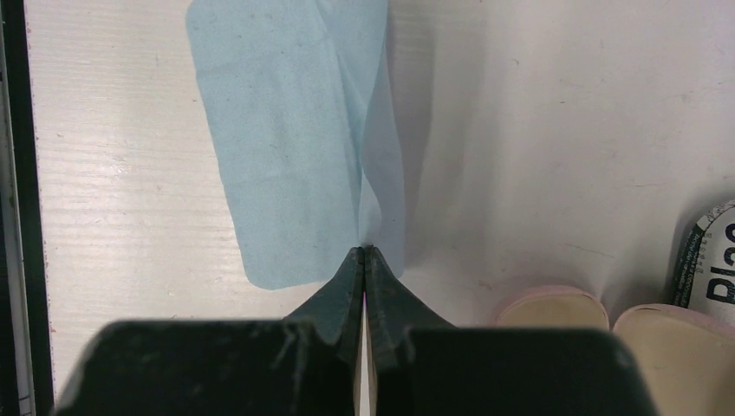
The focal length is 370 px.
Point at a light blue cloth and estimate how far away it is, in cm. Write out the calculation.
Location: (289, 54)
Edge pixels: (214, 146), (395, 129)
Apparent size = √((395 − 214)² + (146 − 129)²) = 182 px
True size ≈ 8.7 cm
Distance = focal length × true size / apparent size = 370 × 8.7 / 182 = 17.7 cm
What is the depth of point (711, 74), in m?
0.160
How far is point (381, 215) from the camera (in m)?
0.172
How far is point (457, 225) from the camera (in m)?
0.178
